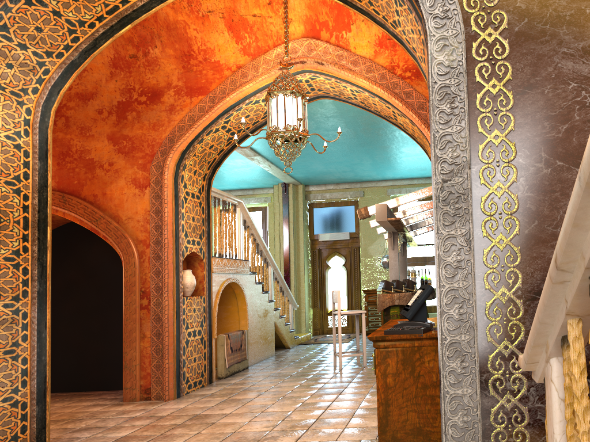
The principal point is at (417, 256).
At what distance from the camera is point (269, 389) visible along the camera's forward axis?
6.83m

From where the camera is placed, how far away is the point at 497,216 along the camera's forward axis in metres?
3.20

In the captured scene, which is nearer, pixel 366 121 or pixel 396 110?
pixel 396 110

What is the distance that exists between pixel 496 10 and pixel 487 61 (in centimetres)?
35

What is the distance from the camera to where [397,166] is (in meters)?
12.7

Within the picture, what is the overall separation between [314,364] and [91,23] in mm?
6236

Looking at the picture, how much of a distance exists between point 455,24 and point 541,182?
46.1 inches

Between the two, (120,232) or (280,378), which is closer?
(120,232)

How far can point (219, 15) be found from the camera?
250 inches

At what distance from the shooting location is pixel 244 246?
9365mm

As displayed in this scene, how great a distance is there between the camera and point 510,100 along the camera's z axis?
3225 millimetres

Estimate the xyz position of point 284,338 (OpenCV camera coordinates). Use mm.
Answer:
(-2894, 1870, 11184)

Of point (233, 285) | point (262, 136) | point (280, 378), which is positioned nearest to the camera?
point (280, 378)

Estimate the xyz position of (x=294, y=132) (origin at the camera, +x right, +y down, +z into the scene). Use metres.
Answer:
(-1.36, -1.39, 5.50)

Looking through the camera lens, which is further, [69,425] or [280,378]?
[280,378]

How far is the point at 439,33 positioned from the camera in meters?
3.18

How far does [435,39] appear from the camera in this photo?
318cm

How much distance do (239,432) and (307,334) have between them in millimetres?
8401

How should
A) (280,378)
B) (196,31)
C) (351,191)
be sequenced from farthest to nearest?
(351,191) → (280,378) → (196,31)

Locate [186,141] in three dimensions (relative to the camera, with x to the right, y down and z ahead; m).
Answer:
(-3.10, -1.55, 6.66)

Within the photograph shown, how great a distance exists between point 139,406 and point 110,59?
15.3 feet

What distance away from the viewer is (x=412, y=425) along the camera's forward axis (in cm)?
324

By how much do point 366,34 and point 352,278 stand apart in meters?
8.82
